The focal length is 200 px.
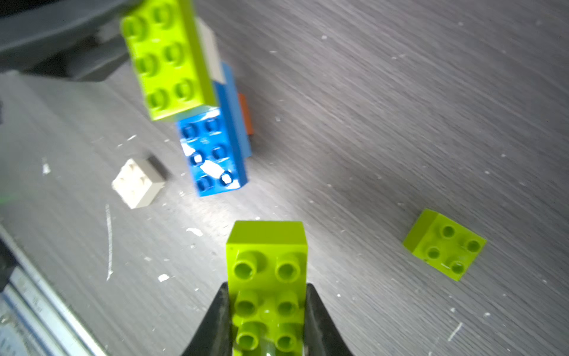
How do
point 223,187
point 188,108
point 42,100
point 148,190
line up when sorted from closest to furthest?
point 188,108 → point 223,187 → point 148,190 → point 42,100

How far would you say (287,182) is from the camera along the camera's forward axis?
17.2 cm

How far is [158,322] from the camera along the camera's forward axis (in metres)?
0.21

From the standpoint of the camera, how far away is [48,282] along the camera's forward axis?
243 mm

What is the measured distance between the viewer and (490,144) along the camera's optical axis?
0.458 feet

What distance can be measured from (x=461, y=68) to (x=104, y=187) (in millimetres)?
338

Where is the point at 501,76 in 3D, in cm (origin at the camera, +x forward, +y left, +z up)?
(13.7, -15.5, 6.5)

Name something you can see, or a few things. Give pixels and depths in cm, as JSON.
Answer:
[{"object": "spare green brick", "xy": [267, 246], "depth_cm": 7.2}]

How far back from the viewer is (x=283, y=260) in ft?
0.23

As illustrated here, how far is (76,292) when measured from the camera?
9.17 inches

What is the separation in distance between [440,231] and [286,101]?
142mm

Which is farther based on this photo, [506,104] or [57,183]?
[57,183]

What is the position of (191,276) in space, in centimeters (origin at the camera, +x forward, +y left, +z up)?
(19.7, 8.4, -8.9)

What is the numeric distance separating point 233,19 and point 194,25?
9.2cm

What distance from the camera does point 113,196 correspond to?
21.5 centimetres

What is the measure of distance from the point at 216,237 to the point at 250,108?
0.379 ft

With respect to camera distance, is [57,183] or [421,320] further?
[57,183]

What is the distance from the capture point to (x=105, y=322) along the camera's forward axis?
0.23 m
